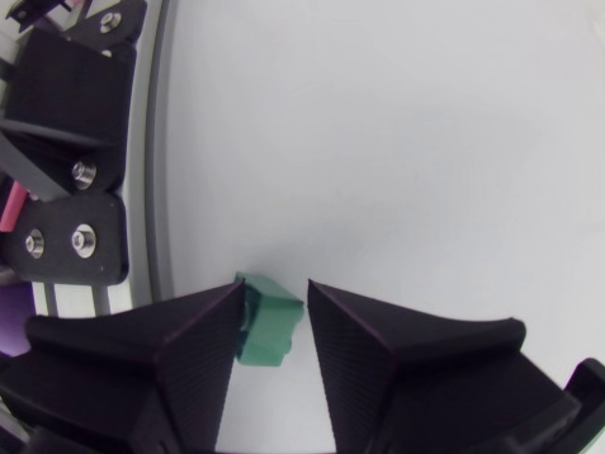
How much distance separates the camera from pixel (61, 298)?
It's roughly 102 mm from the lens.

How much distance separates the camera from pixel (431, 282)?
It's roughly 138 mm from the lens.

How much distance separates the camera from pixel (102, 69)?
It's roughly 87 mm from the lens.

